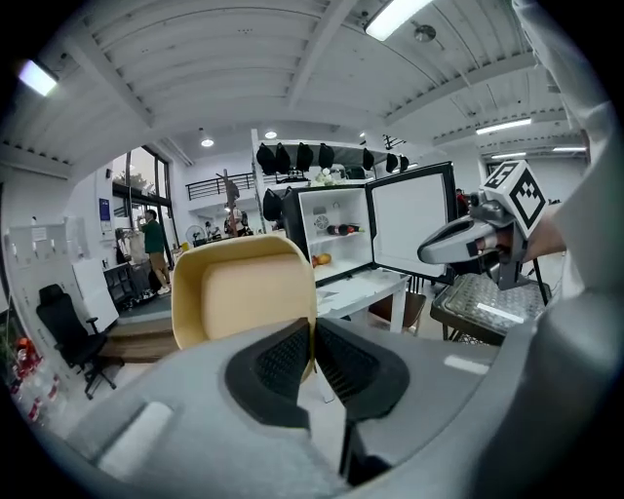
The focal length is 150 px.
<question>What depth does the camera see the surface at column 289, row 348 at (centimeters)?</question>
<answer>7.8 cm</answer>
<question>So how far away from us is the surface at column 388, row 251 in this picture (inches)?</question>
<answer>28.0 in</answer>
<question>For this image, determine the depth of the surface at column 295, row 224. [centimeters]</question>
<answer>67.9 cm</answer>
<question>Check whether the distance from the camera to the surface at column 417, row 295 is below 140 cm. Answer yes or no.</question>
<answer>yes</answer>
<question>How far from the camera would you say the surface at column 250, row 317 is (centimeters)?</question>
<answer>13.9 cm</answer>
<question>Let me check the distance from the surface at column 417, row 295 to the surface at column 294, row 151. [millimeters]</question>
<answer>1723 mm</answer>
